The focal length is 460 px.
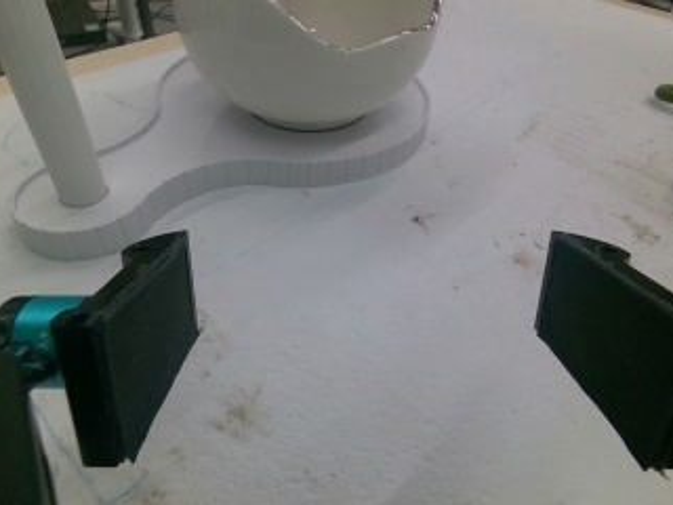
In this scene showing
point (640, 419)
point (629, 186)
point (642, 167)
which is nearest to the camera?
point (640, 419)

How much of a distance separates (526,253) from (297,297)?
0.114m

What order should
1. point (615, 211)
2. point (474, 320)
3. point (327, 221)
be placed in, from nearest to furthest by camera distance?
point (474, 320), point (327, 221), point (615, 211)

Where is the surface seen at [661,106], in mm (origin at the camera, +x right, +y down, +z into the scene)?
(262, -118, 371)

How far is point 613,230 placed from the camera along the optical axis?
0.795 feet

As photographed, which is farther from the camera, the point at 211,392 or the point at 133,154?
the point at 133,154

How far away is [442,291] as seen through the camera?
0.651 feet

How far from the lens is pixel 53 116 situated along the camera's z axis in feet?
0.560

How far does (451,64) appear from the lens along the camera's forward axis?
39.6 centimetres

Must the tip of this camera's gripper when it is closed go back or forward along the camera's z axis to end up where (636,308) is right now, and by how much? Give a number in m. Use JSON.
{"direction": "back", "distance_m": 0.035}

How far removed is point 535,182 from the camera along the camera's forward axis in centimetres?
26.9

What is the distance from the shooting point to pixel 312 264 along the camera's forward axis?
7.99 inches

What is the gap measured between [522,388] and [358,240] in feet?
0.308

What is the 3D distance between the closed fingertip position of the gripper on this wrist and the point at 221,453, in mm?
75

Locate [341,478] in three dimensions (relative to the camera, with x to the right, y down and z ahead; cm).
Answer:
(0.1, 6.9, 13.9)

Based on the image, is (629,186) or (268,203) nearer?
(268,203)

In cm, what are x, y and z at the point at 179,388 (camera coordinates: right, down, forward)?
(-5.4, 4.6, 15.5)

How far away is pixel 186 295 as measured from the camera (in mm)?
98

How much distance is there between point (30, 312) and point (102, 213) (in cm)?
13.1

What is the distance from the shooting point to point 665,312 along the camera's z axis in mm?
73

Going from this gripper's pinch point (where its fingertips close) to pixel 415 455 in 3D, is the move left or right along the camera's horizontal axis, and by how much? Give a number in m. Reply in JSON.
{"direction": "right", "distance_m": 0.018}

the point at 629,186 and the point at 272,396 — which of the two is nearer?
the point at 272,396

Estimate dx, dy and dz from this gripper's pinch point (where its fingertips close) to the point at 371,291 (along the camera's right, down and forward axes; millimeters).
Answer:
(8, 9, 81)

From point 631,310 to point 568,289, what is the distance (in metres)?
0.018

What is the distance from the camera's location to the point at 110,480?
0.132m

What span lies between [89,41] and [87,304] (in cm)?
212.0

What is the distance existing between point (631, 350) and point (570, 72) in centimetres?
40.4
